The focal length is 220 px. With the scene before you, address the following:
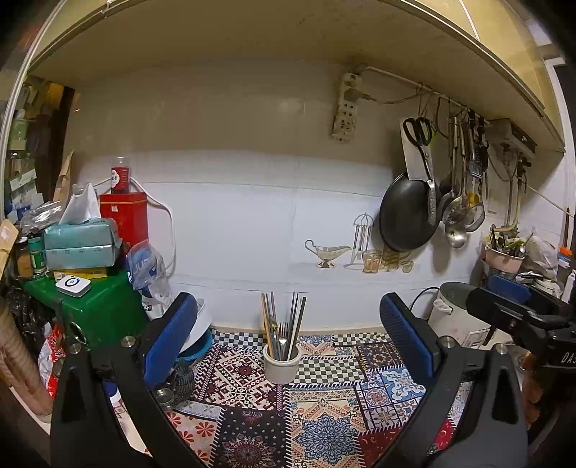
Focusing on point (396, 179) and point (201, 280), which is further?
point (201, 280)

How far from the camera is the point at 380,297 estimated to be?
0.655 metres

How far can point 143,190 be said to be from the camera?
51.0cm

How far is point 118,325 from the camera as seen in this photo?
348 millimetres

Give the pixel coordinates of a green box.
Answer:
[101,310]

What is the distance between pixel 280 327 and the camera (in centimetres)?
52.2

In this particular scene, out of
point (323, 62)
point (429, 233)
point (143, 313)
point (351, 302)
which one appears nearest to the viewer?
point (143, 313)

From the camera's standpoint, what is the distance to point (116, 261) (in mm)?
437

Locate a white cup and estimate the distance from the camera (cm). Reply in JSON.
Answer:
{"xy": [282, 364], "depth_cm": 43.4}

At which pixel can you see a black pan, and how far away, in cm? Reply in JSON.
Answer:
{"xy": [407, 220], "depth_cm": 52.3}

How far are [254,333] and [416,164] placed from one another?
0.669 m

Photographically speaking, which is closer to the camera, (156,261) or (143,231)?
(156,261)

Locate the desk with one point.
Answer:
(324,425)

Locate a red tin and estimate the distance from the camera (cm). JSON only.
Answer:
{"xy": [124, 216], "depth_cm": 45.4}

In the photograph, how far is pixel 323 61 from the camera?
479mm

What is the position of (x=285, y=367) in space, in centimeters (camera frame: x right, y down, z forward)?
(-0.7, 31.1, 44.0)

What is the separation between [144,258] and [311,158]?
485 mm

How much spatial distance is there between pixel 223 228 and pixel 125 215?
0.275 m

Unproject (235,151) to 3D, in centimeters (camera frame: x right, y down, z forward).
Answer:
(-13.5, -20.6, 52.7)

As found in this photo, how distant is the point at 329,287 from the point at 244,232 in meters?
0.290

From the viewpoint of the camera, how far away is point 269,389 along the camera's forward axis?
43.9 cm

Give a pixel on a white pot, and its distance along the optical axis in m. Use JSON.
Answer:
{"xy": [450, 317], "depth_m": 0.504}

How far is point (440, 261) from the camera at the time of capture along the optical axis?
65.1cm
